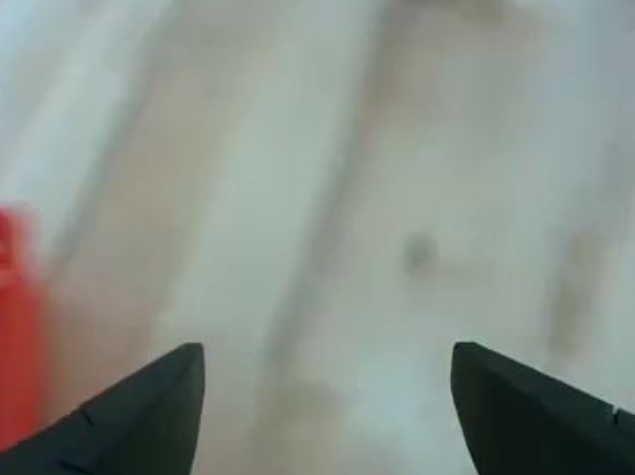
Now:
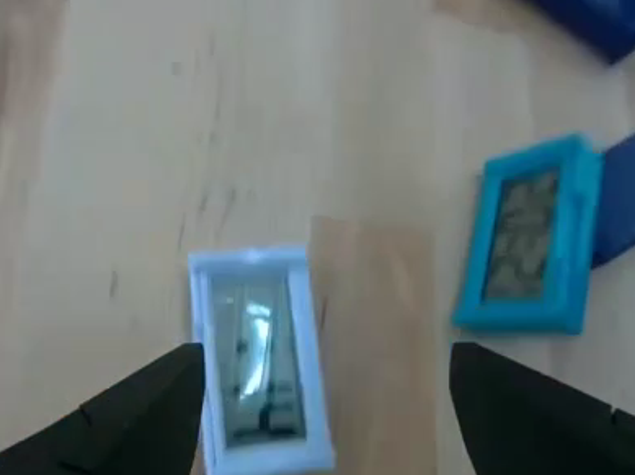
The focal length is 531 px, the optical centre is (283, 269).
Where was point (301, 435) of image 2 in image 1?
out of view
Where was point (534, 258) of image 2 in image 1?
out of view
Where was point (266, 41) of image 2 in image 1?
out of view
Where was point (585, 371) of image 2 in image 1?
out of view
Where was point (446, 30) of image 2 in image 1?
out of view
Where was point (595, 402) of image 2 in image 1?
on the gripper
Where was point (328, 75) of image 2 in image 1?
out of view
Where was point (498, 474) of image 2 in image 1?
on the gripper
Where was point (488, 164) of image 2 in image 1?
out of view
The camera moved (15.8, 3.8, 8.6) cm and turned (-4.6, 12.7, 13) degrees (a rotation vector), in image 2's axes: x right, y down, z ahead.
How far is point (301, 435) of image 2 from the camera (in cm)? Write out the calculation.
In image 1: out of view, so can't triangulate
Estimated depth ≈ 14.3 cm
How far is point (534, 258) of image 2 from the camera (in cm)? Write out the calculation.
In image 1: out of view, so can't triangulate
Estimated depth ≈ 15.8 cm
